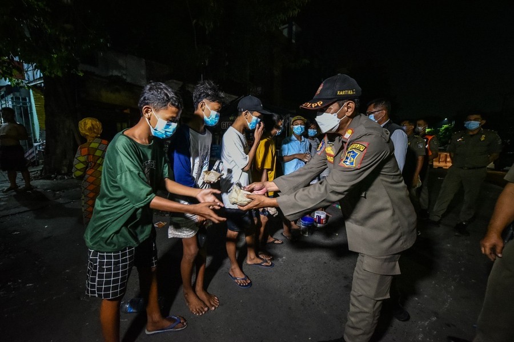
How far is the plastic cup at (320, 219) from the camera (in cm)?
424.2
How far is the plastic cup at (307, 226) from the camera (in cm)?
419.9
